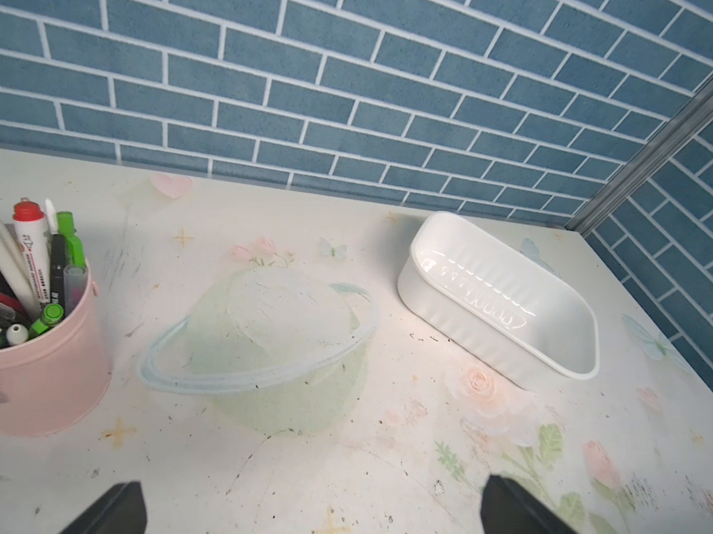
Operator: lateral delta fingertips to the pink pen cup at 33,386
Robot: Roughly 0.176 metres to the left for the pink pen cup at 33,386.
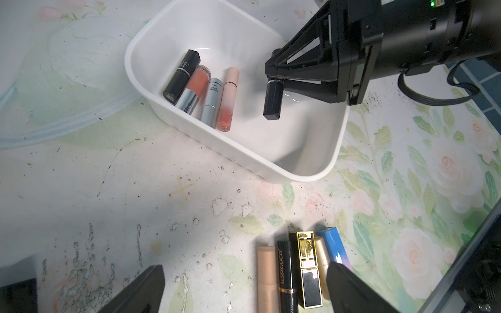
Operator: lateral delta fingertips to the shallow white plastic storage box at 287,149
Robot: Roughly 0.064 metres to the right for the shallow white plastic storage box at 287,149.
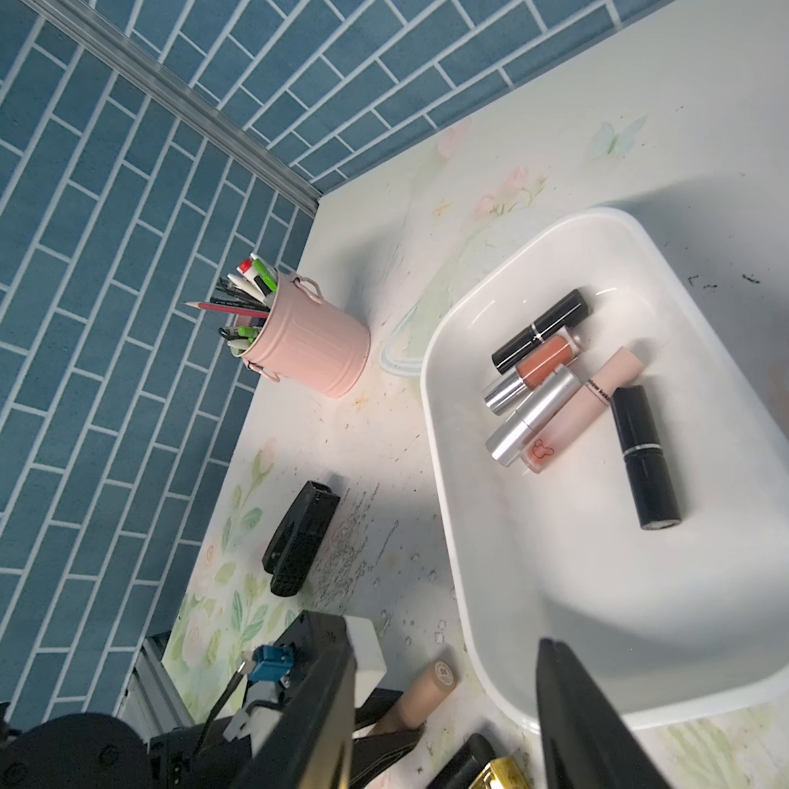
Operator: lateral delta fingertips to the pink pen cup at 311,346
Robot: Roughly 0.130 metres to the left for the pink pen cup at 311,346.
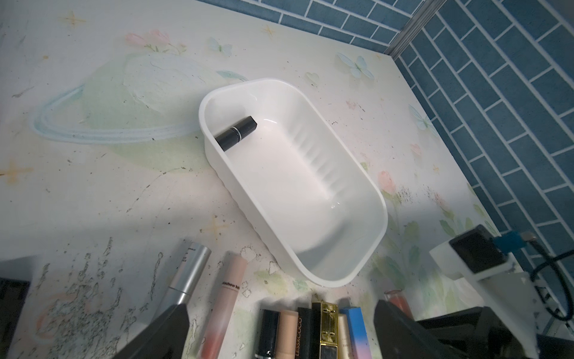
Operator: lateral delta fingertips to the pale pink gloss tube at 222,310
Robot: Roughly 0.057 metres to the left for the pale pink gloss tube at 222,310.
